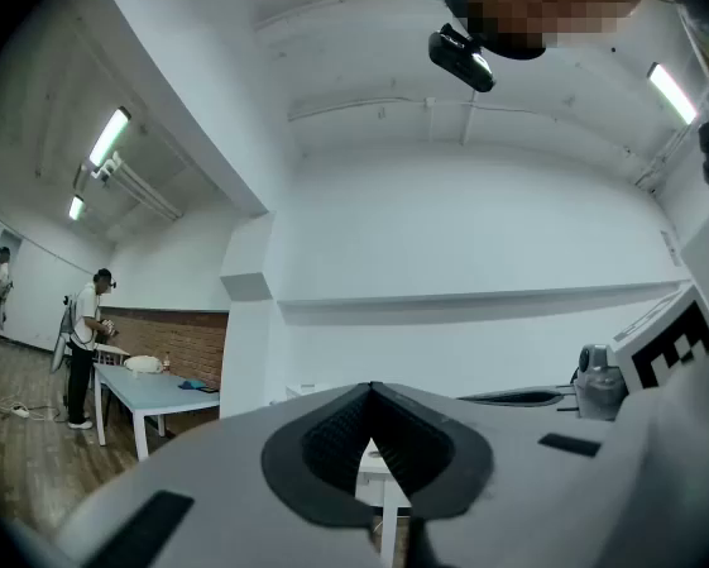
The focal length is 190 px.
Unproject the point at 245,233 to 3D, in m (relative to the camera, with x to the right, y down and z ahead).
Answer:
(-0.801, -0.376, 1.297)

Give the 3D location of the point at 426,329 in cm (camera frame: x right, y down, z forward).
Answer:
(44.1, 27.9, 110.4)

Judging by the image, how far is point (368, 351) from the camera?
44.74 inches

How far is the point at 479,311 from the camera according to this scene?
41.81 inches

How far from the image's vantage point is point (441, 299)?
3.622 ft

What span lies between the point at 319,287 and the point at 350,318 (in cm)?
28.4

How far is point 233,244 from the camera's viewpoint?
1286mm

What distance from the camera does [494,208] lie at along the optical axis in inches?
45.38

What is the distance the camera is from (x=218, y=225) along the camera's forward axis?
1.772 metres

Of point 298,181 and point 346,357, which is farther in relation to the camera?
point 298,181

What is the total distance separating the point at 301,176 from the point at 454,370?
2.017 m

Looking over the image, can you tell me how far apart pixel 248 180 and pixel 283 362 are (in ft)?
4.070

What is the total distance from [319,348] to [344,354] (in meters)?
0.178

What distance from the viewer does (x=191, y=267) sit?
1.648 m

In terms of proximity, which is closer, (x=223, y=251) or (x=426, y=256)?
(x=426, y=256)

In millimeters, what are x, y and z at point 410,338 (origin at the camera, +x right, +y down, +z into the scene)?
(338, 332, 1108)

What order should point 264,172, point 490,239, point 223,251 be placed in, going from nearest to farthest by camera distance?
point 490,239 → point 264,172 → point 223,251

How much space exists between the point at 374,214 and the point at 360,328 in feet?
2.624

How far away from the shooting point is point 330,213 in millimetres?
1413

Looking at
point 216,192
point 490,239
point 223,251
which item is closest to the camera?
point 490,239

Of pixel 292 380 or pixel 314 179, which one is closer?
pixel 292 380

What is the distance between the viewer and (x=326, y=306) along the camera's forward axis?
4.259 feet

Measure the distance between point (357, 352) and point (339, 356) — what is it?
0.117 m
